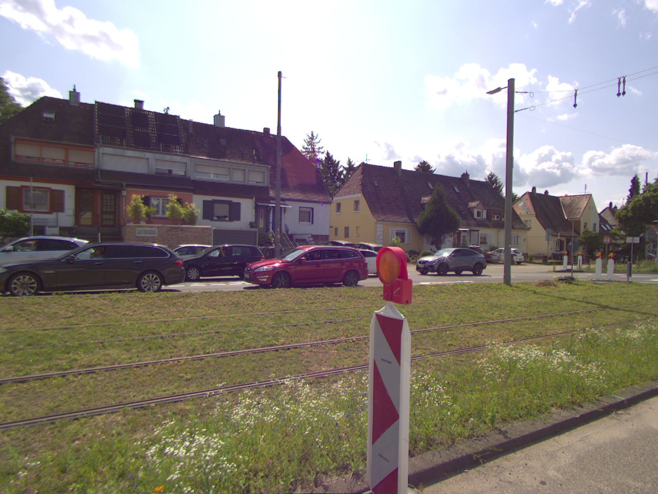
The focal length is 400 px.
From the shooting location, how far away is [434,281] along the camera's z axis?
52.7ft

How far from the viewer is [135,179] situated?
27005mm

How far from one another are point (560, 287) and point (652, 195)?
32677 millimetres

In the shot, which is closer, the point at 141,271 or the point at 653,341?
the point at 653,341

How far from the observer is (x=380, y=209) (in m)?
38.8

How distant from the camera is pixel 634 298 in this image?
45.1 ft

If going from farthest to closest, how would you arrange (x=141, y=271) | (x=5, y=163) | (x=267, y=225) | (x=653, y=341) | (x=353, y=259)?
(x=267, y=225) → (x=5, y=163) → (x=353, y=259) → (x=141, y=271) → (x=653, y=341)

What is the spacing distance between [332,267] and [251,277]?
9.82 feet

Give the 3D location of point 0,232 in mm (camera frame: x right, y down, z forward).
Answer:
(-17895, -757, 21865)

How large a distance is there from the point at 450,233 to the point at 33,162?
36.5 meters

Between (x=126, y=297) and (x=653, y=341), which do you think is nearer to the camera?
(x=653, y=341)

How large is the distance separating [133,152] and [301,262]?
64.3 feet

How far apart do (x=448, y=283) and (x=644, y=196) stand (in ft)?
122

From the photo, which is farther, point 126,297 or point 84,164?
point 84,164

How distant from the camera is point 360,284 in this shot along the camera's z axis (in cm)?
1448

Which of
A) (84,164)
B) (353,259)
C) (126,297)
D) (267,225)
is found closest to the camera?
(126,297)

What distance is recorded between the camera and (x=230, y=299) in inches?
415

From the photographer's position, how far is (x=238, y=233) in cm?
2566

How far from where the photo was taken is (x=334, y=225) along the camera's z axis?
43.4m

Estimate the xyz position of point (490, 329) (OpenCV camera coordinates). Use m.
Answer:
(3.24, 1.60, 8.17)

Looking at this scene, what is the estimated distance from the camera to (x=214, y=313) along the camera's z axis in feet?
29.6

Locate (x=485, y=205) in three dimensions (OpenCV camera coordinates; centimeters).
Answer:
(1832, -466, 4765)

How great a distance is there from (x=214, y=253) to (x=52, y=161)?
15211 mm
